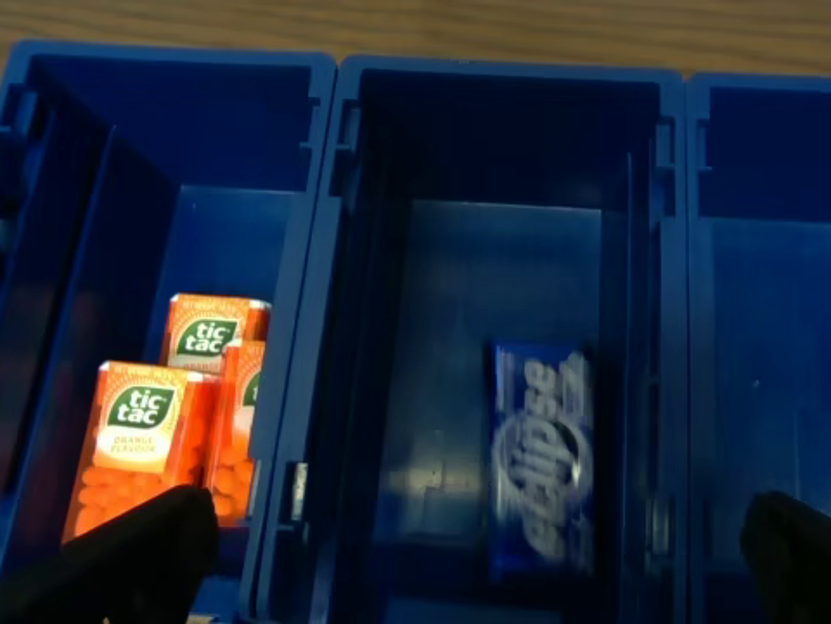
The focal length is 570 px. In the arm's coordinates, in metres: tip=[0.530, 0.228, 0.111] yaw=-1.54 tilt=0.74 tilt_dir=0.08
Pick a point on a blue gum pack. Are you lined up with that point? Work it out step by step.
Blue gum pack: pixel (537, 455)
Going straight down, the gripper lands at: (497, 478)
Gap right in the image ≈ 0.013 m
Gap up in the image ≈ 0.008 m
Image right, in the arm's axes = (cos(yaw), sin(yaw)) = (cos(-1.54), sin(-1.54)) = (0.031, -1.000)
Image up, in the arm's axes = (-sin(yaw), cos(yaw)) = (1.000, 0.031)
Move = gap right × image right + gap up × image up = 0.013 × (0.031, -1.000) + 0.008 × (1.000, 0.031) = (0.008, -0.013) m
Target = tip + move = (0.530, 0.228) + (0.008, -0.013) = (0.538, 0.215) m
Distance to move = √(0.008² + (-0.013)²) = 0.015 m
Lined up (within 0.02 m)? 0.015 < 0.02, so yes
